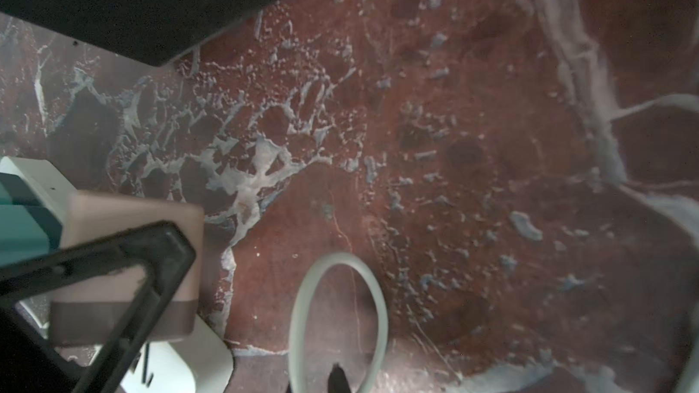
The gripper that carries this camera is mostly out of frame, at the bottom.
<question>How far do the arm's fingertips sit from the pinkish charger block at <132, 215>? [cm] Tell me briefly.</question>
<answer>Around 7.8 cm, I'd say.</answer>
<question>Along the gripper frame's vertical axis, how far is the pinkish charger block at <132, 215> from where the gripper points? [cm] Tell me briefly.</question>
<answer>You'd move 4.6 cm up.</answer>
